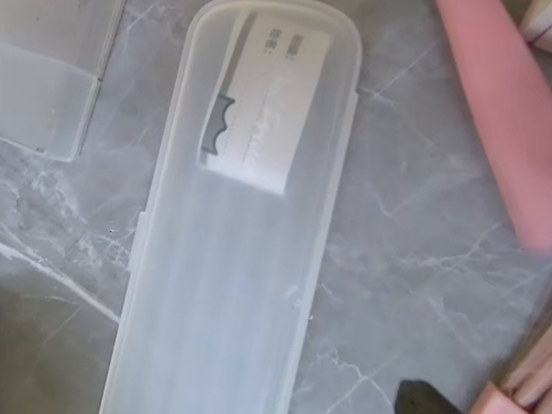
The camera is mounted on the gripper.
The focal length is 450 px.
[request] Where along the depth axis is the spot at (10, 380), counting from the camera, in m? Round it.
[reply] 0.22 meters
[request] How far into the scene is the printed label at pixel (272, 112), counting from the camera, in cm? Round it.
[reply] 20 centimeters
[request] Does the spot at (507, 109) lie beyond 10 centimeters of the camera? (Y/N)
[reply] Y
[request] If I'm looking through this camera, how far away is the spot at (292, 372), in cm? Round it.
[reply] 20 centimeters
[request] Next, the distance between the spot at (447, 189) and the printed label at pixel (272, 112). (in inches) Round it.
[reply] 3 inches
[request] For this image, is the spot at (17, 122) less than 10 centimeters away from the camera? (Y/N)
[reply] N
